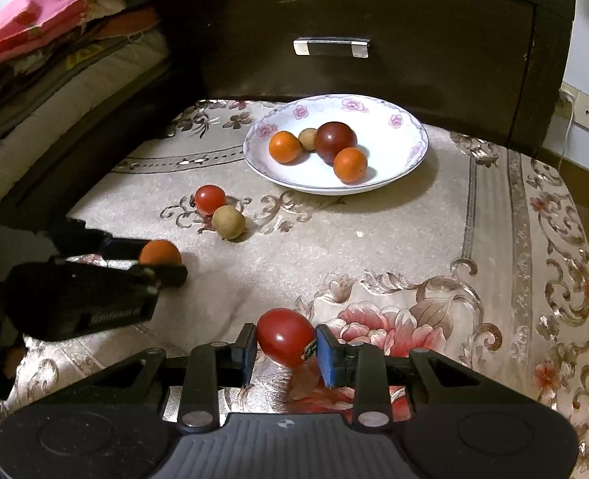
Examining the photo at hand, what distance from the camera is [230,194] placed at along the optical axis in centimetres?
29.0

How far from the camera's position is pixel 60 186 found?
0.300m

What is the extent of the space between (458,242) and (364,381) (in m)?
0.185

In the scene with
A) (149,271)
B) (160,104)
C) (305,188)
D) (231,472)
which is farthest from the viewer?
(160,104)

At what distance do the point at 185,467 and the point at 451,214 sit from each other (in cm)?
25.6

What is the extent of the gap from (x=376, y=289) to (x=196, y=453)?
0.174 meters

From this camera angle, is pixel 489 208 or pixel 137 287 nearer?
pixel 137 287

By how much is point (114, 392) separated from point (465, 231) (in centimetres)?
25.2

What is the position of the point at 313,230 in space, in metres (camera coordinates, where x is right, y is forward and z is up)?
(0.015, 0.244, 0.008)

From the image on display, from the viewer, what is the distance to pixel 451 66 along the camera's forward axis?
25.8 cm

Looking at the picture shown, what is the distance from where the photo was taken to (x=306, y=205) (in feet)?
0.868

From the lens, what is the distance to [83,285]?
11.6 cm

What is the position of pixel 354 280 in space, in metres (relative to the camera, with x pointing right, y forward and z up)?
(0.043, 0.207, -0.029)

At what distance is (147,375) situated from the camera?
0.068 m

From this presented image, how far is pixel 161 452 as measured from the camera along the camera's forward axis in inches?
1.60

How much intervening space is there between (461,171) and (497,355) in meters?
0.188

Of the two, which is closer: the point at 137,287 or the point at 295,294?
the point at 137,287

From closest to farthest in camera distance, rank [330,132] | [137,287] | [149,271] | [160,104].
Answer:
[137,287], [149,271], [330,132], [160,104]

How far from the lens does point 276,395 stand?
0.161 meters

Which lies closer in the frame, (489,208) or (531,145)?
(489,208)

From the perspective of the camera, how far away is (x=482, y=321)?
16.8cm

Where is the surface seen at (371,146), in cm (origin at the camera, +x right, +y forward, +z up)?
(8.1, 29.8, 9.8)

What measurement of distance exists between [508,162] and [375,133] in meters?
0.158
